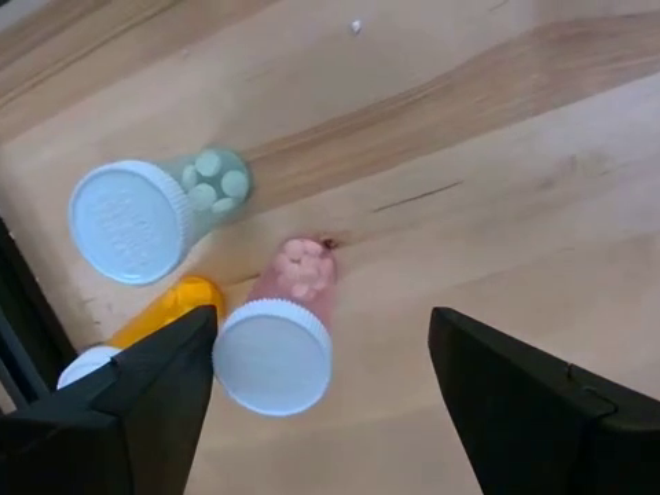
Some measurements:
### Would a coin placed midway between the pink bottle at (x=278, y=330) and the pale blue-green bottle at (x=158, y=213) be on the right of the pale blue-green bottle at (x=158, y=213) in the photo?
Yes.

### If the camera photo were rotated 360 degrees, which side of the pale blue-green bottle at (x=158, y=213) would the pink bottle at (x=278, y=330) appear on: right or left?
Right.

